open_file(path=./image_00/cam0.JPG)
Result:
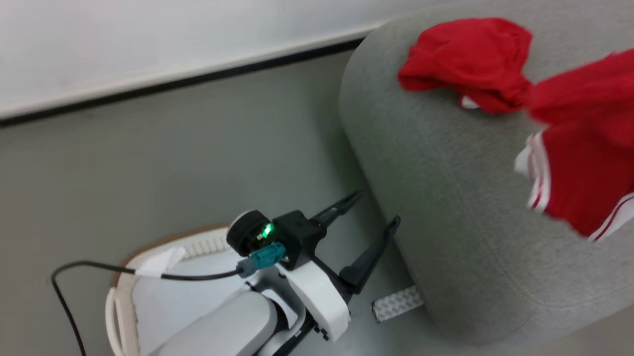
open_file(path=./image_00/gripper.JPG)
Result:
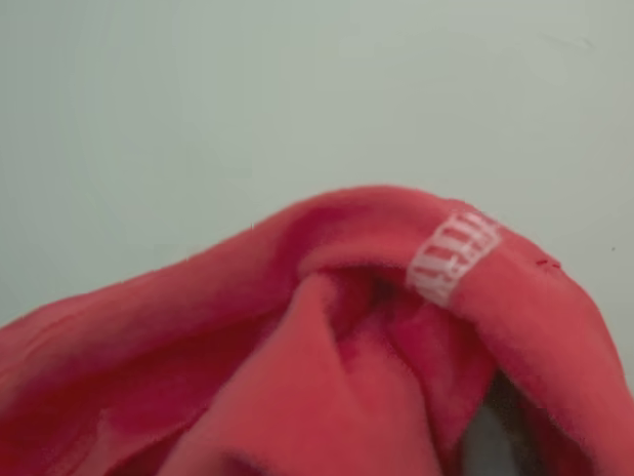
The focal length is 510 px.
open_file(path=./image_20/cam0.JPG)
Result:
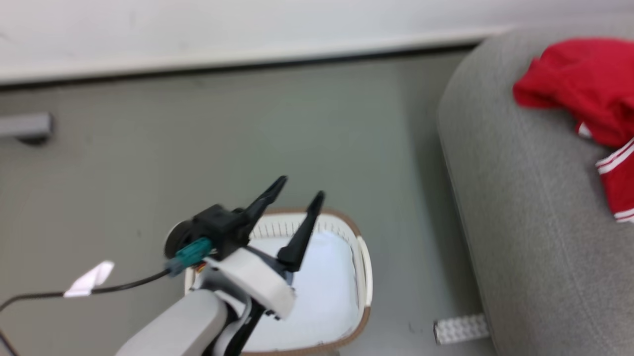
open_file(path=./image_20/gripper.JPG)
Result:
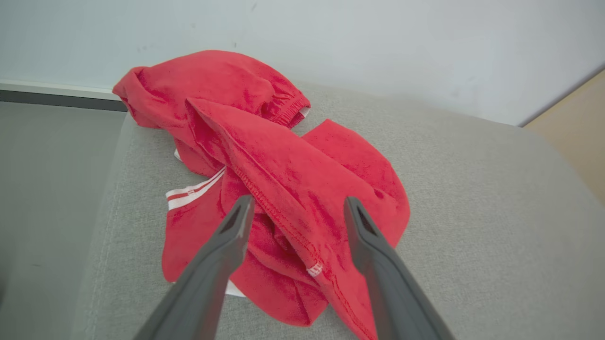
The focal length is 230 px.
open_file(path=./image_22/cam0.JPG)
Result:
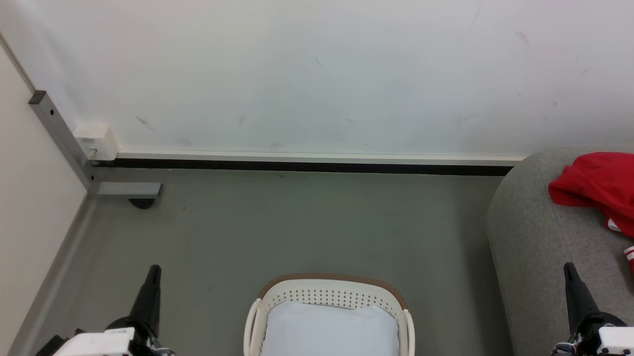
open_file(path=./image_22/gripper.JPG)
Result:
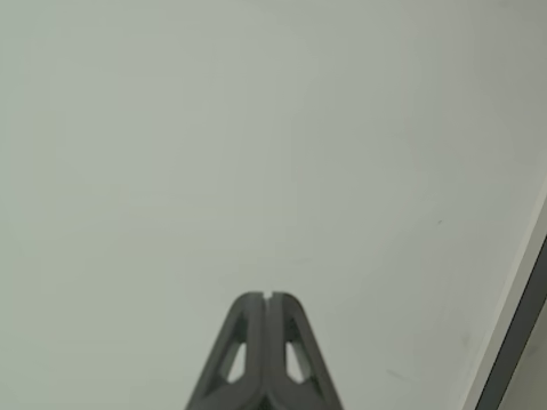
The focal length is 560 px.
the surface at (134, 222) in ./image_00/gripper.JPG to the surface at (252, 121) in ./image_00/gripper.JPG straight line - 19 cm.
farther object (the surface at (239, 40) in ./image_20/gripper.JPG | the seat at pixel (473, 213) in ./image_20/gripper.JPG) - The surface at (239, 40) in ./image_20/gripper.JPG.
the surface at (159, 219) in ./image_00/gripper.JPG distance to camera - 67 cm.
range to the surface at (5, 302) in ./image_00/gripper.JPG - 70 cm.
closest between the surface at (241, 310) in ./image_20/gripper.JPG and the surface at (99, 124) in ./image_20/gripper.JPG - The surface at (241, 310) in ./image_20/gripper.JPG.
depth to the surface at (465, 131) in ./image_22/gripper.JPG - 70 cm.
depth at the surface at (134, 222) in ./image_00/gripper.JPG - 67 cm.
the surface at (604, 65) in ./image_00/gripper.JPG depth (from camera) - 61 cm.
